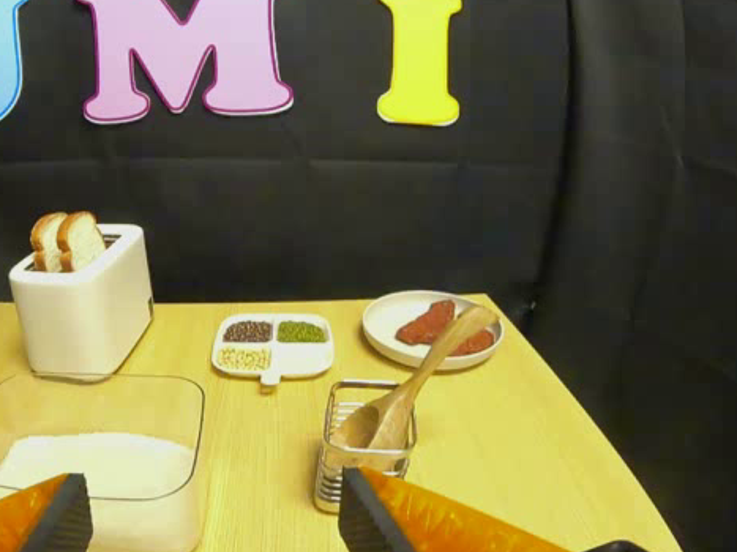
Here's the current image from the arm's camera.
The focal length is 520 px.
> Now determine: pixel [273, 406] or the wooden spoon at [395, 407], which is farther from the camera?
pixel [273, 406]
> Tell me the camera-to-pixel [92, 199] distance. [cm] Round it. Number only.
75
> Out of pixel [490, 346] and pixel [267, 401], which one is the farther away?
pixel [490, 346]
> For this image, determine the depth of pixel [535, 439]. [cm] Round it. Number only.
53
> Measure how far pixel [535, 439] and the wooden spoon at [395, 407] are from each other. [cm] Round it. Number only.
22
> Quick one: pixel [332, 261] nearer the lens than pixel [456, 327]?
no
